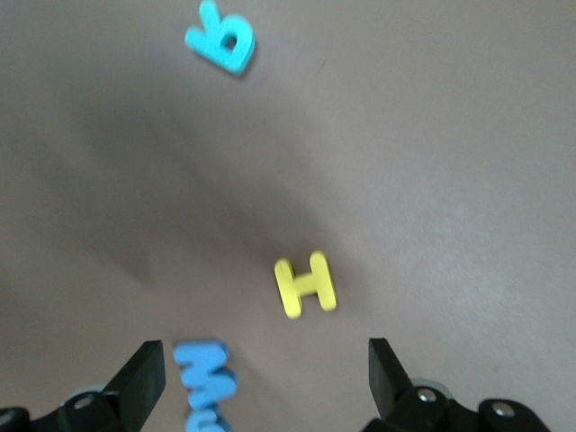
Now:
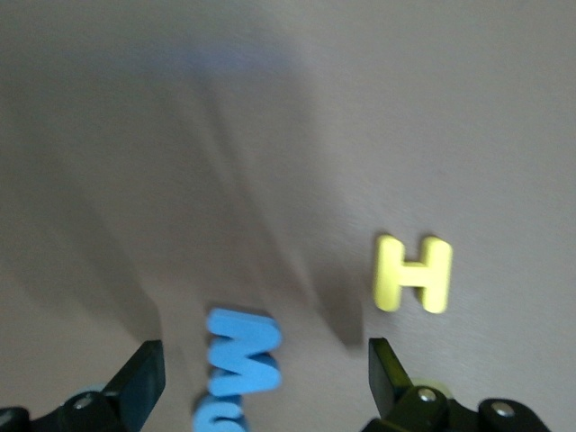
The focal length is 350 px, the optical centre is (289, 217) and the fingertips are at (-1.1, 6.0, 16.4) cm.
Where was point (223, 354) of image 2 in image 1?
[191, 375]
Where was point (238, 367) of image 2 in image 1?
[203, 384]
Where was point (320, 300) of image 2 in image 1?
[249, 320]
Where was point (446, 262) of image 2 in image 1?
[325, 265]
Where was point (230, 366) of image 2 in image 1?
[197, 384]
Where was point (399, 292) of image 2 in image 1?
[299, 300]
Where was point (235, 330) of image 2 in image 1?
[195, 356]
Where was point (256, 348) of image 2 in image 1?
[212, 367]
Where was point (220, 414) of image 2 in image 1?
[202, 420]
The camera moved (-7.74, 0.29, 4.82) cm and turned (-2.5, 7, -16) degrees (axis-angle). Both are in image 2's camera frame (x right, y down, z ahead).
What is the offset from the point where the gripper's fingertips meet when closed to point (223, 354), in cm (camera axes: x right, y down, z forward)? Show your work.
In image 1: (191, 375)
Lens distortion: small
Without the rotation = (191, 375) rotated by (2.5, -7, 16) degrees = (106, 325)
Disparity in x = 106 - 223 = -117 px
Pixels from centre = 106 - 289 = -183 px
Depth = (focal length · move right - pixels from centre · move ahead) / disparity = (350 · (-7.74) - (-183) · 4.82) / (-117) = (-2709 - (-882.06)) / (-117) = -1826.94 / (-117) = 15.6 cm
Right of the camera = (x - centre x) · depth / focal length = (223 - 289) · 15.6 / 350 = -2.9 cm
Down from the camera = (y - centre y) · depth / focal length = (354 - 217) · 15.6 / 350 = 6.1 cm
From the fingertips = (right, down, depth) - fingertips = (-2.9, 6.1, 15.6) - (-1.1, 6.0, 16.4) = (-1.8, 0.1, -0.8) cm
Would the fingertips close on that exact spot? yes
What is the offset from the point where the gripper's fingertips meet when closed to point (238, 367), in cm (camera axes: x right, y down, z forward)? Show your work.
In image 1: (203, 384)
Lens distortion: small
Without the rotation = (203, 384) rotated by (2.5, -7, 16) degrees = (116, 336)
Disparity in x = 116 - 238 = -122 px
Pixels from centre = 116 - 289 = -173 px
Depth = (focal length · move right - pixels from centre · move ahead) / disparity = (350 · (-7.74) - (-173) · 4.82) / (-122) = (-2709 - (-833.86)) / (-122) = -1875.14 / (-122) = 15.4 cm
Right of the camera = (x - centre x) · depth / focal length = (238 - 289) · 15.4 / 350 = -2.2 cm
Down from the camera = (y - centre y) · depth / focal length = (367 - 217) · 15.4 / 350 = 6.6 cm
From the fingertips = (right, down, depth) - fingertips = (-2.2, 6.6, 15.4) - (-1.1, 6.0, 16.4) = (-1.1, 0.6, -1.0) cm
Would the fingertips close on that exact spot? yes
